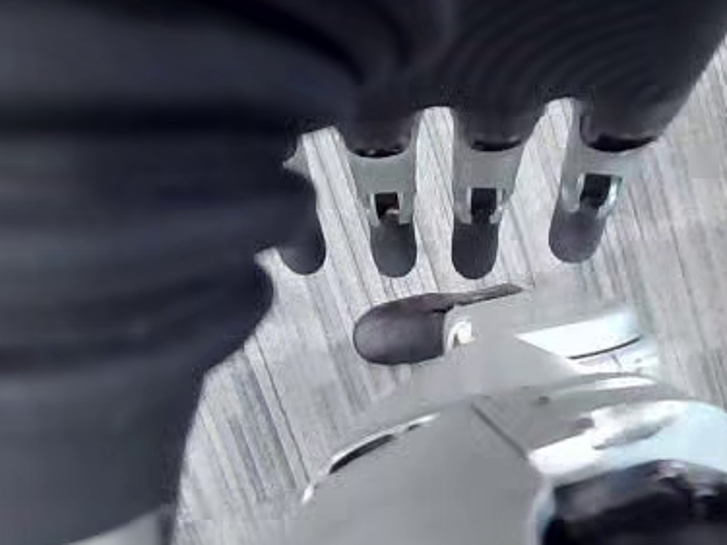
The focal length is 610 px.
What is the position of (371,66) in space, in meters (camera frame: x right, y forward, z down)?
(0.001, 0.079, -0.025)

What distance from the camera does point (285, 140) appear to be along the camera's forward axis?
0.238ft

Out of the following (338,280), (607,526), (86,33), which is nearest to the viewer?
(86,33)

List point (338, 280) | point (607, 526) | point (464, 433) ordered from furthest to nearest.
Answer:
point (338, 280) > point (464, 433) > point (607, 526)

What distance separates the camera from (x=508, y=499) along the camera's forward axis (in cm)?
10.0

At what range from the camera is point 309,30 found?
0.066m

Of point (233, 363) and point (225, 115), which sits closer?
point (225, 115)

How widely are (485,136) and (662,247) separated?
1.890 feet

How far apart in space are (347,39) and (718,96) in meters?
0.661

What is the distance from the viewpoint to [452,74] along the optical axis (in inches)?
3.51

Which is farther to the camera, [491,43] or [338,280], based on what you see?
[338,280]

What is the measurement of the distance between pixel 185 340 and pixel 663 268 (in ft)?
2.146

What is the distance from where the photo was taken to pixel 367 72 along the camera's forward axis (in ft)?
0.262

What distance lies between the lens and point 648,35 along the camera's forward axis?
0.277 feet

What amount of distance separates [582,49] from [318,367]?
1.806 ft

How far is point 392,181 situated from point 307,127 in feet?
0.313

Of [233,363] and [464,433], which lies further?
[233,363]

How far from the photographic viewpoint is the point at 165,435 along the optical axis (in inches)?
2.60

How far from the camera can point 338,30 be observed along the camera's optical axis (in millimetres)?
69

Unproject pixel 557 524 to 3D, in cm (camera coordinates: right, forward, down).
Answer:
(3.2, 9.7, 4.2)

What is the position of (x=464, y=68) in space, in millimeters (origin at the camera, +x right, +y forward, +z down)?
(14, 88, -28)

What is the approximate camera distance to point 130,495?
61mm
